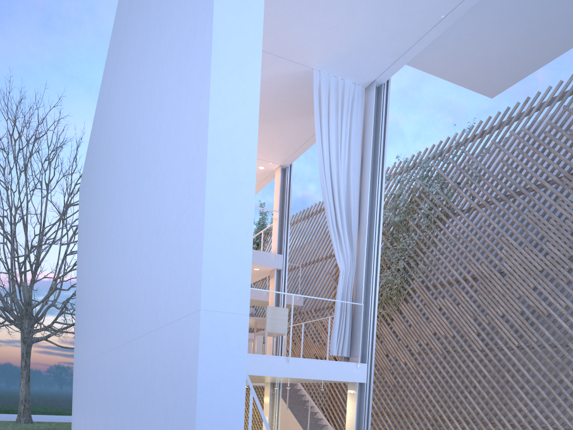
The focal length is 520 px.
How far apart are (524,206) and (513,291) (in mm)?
842

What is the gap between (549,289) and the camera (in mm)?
4988

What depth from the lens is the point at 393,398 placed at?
6245 mm

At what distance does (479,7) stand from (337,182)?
151 centimetres

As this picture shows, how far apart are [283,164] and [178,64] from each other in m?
3.90

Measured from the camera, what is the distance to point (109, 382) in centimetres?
410

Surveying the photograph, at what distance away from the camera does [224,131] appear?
2.15m

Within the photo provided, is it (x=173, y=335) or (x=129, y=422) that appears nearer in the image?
(x=173, y=335)

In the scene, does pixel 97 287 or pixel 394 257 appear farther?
pixel 394 257

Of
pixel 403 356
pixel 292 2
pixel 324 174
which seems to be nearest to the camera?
pixel 292 2

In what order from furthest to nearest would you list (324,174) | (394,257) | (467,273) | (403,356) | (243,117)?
(394,257)
(403,356)
(467,273)
(324,174)
(243,117)

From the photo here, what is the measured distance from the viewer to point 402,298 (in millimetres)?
6615

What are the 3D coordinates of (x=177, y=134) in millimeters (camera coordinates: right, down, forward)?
(-484, -328, 2607)

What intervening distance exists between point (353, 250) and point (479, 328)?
1881 millimetres

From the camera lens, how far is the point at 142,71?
12.3 feet

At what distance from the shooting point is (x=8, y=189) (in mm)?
15856

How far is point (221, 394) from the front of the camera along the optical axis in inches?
72.7

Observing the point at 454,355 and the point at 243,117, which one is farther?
the point at 454,355

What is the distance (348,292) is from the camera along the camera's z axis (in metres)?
4.55

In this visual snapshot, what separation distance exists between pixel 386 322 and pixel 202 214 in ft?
17.2

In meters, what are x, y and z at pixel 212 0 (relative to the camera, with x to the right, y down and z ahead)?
(-0.27, -0.71, 2.29)

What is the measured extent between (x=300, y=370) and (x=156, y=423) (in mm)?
1858

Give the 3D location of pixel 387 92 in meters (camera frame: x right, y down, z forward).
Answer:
(0.85, -0.95, 5.10)
